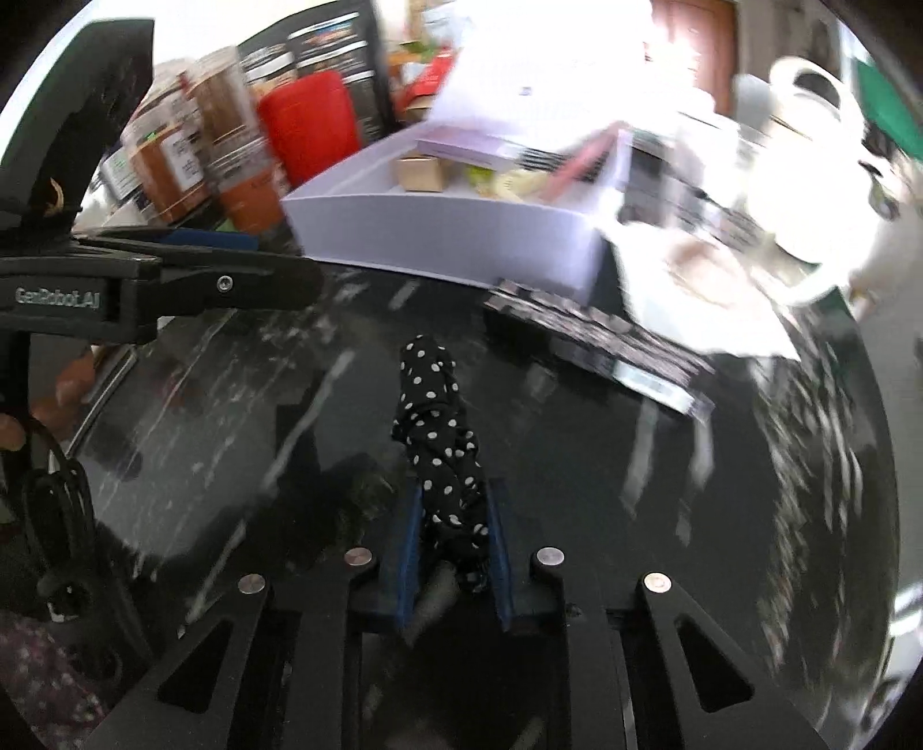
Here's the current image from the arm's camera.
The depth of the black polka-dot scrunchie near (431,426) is 124 mm.
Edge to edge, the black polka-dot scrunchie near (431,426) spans 24 mm.
